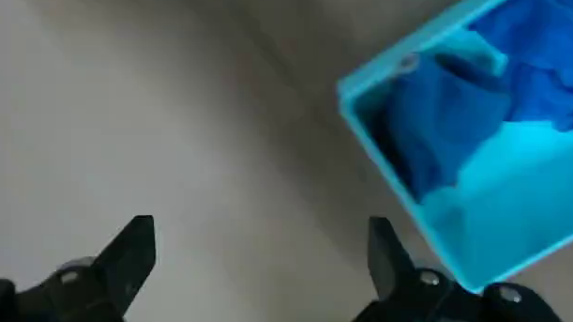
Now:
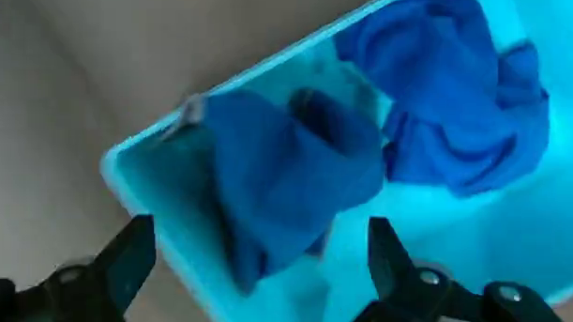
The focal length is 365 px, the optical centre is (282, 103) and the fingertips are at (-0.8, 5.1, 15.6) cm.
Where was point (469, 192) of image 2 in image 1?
out of view
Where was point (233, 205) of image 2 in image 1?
[421, 130]
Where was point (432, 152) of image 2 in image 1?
[545, 92]
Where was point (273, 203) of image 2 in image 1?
[444, 128]
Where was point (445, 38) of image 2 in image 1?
[553, 5]
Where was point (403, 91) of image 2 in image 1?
[523, 47]
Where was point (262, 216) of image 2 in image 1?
[437, 138]
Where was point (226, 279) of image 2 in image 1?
[403, 191]
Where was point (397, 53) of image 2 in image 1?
[516, 20]
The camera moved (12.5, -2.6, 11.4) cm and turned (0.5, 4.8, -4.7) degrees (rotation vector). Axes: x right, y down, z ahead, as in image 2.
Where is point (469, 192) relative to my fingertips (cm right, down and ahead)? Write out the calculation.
Match in image 1: out of view, so can't triangulate
Depth: about 31.0 cm
Right of the camera = (x - centre x) * depth / focal length = (469 - 282) * 31.0 / 365 = 15.9 cm
Down from the camera = (y - centre y) * depth / focal length = (192 - 103) * 31.0 / 365 = 7.6 cm
From the fingertips = (right, down, depth) - fingertips = (15.9, 7.6, 31.0) - (-0.8, 5.1, 15.6) = (16.7, 2.5, 15.4) cm
Between the fingers? no
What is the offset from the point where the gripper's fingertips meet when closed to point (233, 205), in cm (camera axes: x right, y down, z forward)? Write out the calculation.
Match in image 1: (421, 130)
Lens distortion: small
With the camera's turn undone = (421, 130) rotated by (-0.5, -4.8, 4.7) degrees = (384, 142)
Shift in x = 384 - 233 = 151 px
Pixels from centre = 384 - 282 = 102 px
Depth = (focal length * move right - pixels from centre * move ahead) / shift = (365 * 12.5 - 102 * 11.4) / 151 = (4562.5 - 1162.8) / 151 = 3399.7 / 151 = 22.5 cm
Right of the camera = (x - centre x) * depth / focal length = (233 - 282) * 22.5 / 365 = -3.0 cm
Down from the camera = (y - centre y) * depth / focal length = (205 - 103) * 22.5 / 365 = 6.3 cm
From the fingertips = (right, down, depth) - fingertips = (-3.0, 6.3, 22.5) - (-0.8, 5.1, 15.6) = (-2.2, 1.2, 6.9) cm
Between the fingers? no
